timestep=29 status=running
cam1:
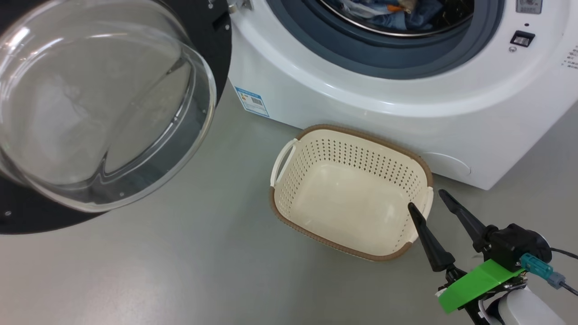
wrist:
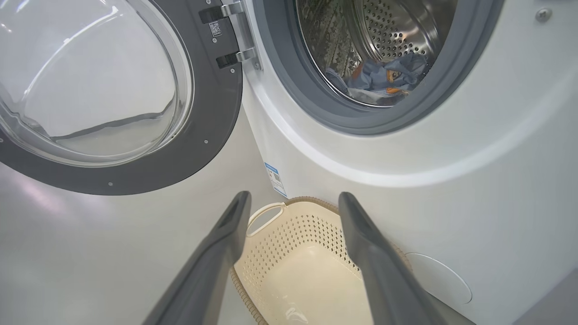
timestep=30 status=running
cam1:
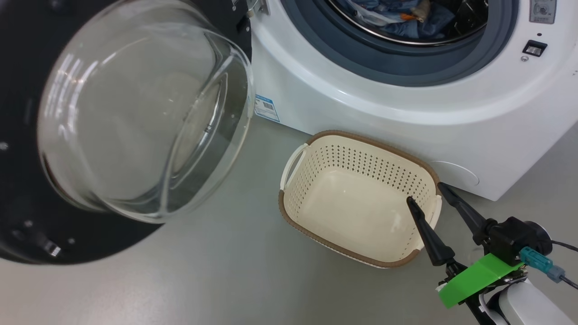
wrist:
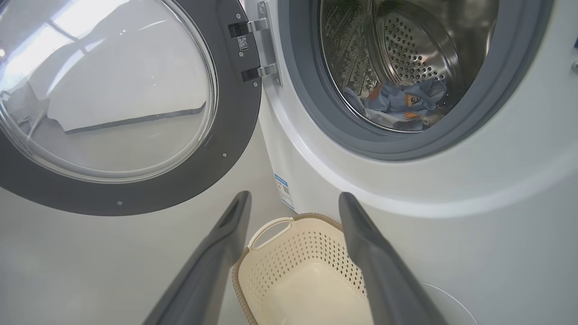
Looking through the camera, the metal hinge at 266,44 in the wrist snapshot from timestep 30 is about 41.4 cm away.
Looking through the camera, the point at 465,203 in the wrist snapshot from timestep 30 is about 25.0 cm away.
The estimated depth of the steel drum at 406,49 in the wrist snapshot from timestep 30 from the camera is 57.5 cm.
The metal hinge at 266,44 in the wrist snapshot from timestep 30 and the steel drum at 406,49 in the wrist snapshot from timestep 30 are 40.2 cm apart.
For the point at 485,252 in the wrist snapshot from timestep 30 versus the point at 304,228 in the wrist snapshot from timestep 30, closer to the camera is the point at 485,252 in the wrist snapshot from timestep 30.
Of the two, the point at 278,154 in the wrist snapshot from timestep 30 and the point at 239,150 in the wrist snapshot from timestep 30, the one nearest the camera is the point at 239,150 in the wrist snapshot from timestep 30.
